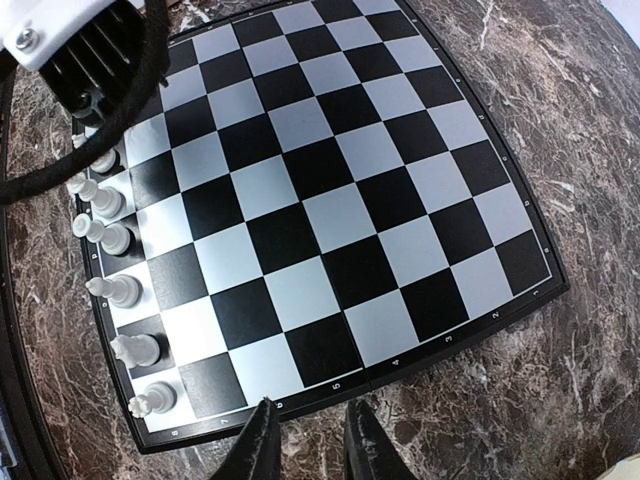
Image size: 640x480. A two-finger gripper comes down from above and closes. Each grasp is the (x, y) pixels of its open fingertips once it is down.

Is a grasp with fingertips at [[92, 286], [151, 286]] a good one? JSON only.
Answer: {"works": true}

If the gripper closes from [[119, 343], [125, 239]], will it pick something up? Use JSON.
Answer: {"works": false, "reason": "blocked"}

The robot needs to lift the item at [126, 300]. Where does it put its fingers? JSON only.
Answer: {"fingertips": [[91, 307], [149, 272]]}

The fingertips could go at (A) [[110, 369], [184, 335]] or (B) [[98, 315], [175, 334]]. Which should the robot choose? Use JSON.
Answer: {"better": "A", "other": "blocked"}

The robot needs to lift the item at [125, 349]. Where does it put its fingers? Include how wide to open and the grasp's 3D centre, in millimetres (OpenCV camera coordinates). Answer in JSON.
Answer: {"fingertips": [[104, 336], [184, 359]], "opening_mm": 52, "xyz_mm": [-92, 58, 164]}

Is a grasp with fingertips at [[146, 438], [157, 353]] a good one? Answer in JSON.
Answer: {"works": false, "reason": "blocked"}

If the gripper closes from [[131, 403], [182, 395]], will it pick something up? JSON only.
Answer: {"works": true}

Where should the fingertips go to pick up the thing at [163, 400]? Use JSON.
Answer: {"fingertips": [[134, 429], [179, 363]]}

